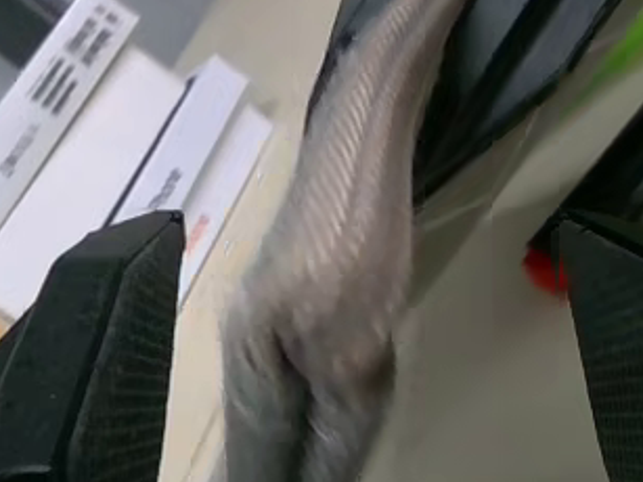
1. Now determine: the point at <124, 172> or the point at <24, 376>, which is farther from the camera?
point at <124, 172>
2. What's the depth to the point at <279, 334>? I need it in m. Number only.
0.078
3. the point at <512, 61> further from lens than the point at <30, 154>
Reply YES or NO.
NO
4. which is nearer, the point at <130, 315> or the point at <583, 22>
point at <130, 315>
5. What's the spatial distance between the point at <124, 172> and the point at <30, 154>? I need it in m. Number only.
0.049
6. What's the distance between the point at <279, 334> and the point at <130, 315>? I need it in m. Number only.
0.014
7. Give me the direct distance from the point at <24, 376> to the point at <583, 22>. I need it in m. Number only.
0.082
